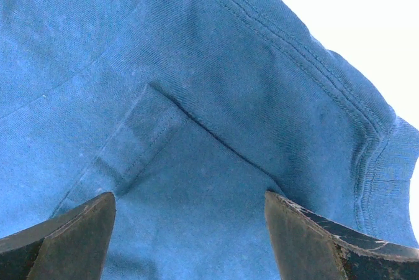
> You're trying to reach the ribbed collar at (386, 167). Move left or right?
Right
